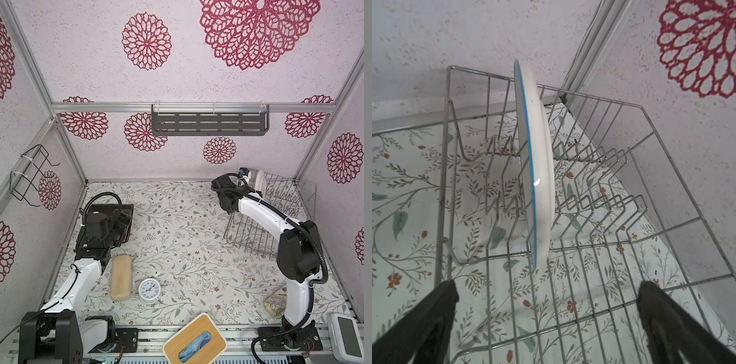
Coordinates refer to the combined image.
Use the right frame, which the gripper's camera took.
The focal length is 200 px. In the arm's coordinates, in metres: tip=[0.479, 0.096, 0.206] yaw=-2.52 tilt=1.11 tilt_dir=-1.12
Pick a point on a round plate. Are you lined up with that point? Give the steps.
Round plate: at (539, 158)
Where the gripper would land, going straight down: (497, 316)
Gap right in the picture ≈ -0.005 m, ignoring height (the point only appears right of the landing spot because of the viewpoint)
Gap up in the picture ≈ 0.074 m
Picture right, in the arm's axes = (cos(yaw), sin(yaw)) = (cos(-2.52), sin(-2.52)) = (-0.813, -0.582)
Picture up, in the arm's axes = (-sin(yaw), cos(yaw)) = (0.582, -0.813)
Move = gap right × picture right + gap up × picture up = -0.005 × (-0.813, -0.582) + 0.074 × (0.582, -0.813) = (0.047, -0.057) m
Goal = tip + move = (0.479, 0.096) + (0.047, -0.057) = (0.526, 0.039) m
Length of the move = √(0.047² + (-0.057)²) = 0.074 m
Lined up (within 0.02 m)? 0.074 ≥ 0.02, so no
